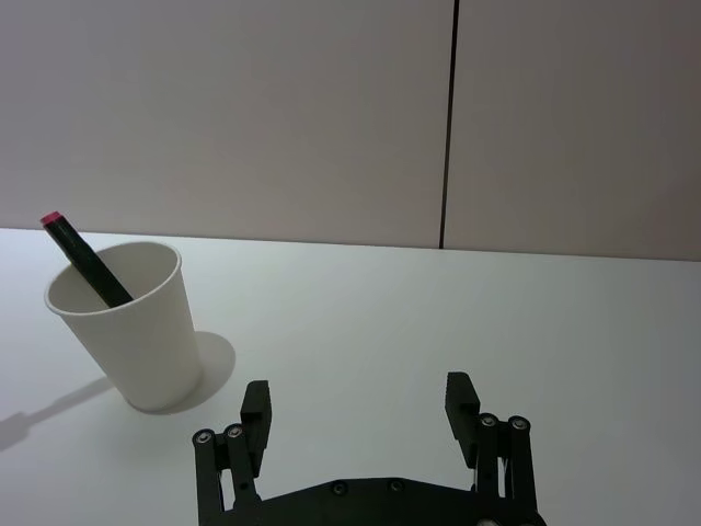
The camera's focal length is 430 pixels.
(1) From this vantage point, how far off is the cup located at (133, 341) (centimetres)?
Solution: 28.6 centimeters
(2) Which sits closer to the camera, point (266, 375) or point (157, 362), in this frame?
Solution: point (157, 362)
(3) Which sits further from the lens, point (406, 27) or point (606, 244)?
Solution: point (606, 244)
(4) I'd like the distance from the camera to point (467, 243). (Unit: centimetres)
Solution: 49.4 centimeters
